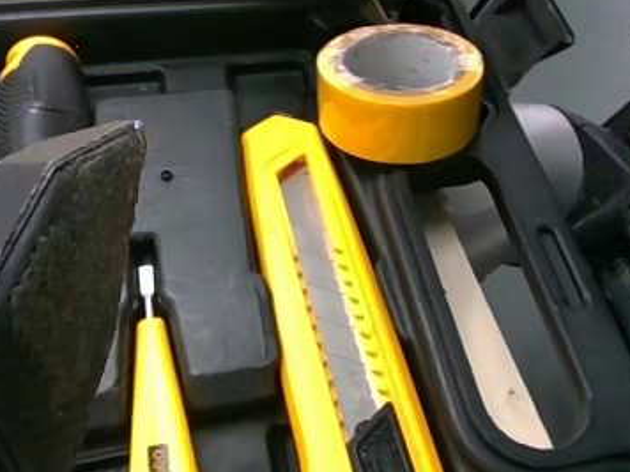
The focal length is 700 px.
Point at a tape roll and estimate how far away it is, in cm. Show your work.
Position in the image: (400, 83)
Opposite edges: (319, 94), (480, 94)
Size in pixels = 480 - 319 = 161 px
Actual size: about 4.8 cm
Depth = focal length * actual size / size in pixels = 700 * 4.8 / 161 = 20.9 cm
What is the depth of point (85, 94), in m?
0.220
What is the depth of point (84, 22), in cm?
23.0
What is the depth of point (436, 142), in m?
0.207
